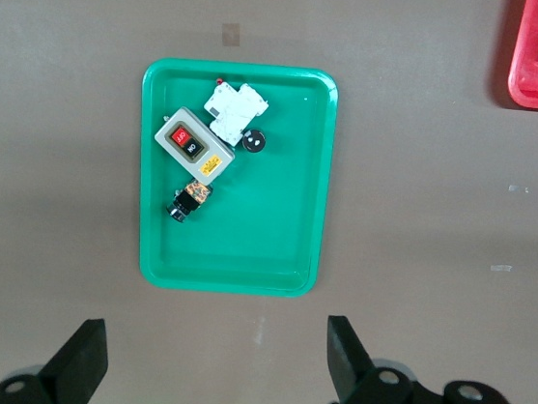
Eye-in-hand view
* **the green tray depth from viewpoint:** 23 inches
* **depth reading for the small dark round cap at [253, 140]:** 19 inches
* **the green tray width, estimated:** 10 inches
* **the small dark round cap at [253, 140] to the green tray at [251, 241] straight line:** 7 inches
